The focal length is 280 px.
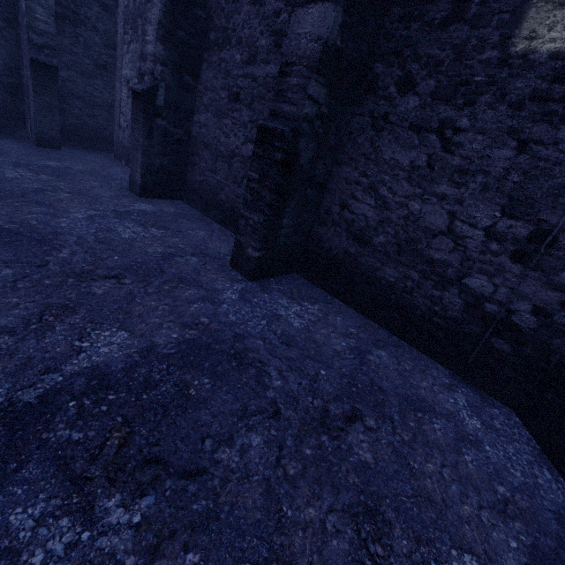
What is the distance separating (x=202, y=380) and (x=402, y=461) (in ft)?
6.25

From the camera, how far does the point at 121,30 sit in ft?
27.9

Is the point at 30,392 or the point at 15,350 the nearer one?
the point at 30,392

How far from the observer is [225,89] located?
6039 mm

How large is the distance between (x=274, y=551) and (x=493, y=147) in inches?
173

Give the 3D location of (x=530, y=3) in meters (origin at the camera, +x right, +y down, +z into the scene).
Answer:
(2.60, -2.92, 2.96)

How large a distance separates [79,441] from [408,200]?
4.40m

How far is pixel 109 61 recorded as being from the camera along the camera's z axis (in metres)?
9.57

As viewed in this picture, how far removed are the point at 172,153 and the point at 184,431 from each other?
681 cm

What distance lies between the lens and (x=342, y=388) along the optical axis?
120 inches

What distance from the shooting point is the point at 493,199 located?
340cm

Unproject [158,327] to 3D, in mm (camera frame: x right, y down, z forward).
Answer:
(-1356, 487, 3088)

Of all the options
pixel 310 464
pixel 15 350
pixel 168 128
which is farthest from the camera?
pixel 168 128

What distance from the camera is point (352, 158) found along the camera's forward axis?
4449 mm

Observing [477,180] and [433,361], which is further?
[433,361]

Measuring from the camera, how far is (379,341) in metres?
4.16

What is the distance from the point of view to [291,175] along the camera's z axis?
13.5 ft

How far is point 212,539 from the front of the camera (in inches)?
64.6

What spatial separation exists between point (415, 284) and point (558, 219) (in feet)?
5.44

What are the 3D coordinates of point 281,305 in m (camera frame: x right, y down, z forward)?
(-0.02, 0.34, 4.28)

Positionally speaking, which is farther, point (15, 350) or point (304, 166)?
point (304, 166)

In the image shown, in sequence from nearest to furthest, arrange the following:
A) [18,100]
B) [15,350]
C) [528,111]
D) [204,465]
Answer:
[204,465]
[15,350]
[528,111]
[18,100]

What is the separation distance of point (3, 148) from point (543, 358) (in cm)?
1189
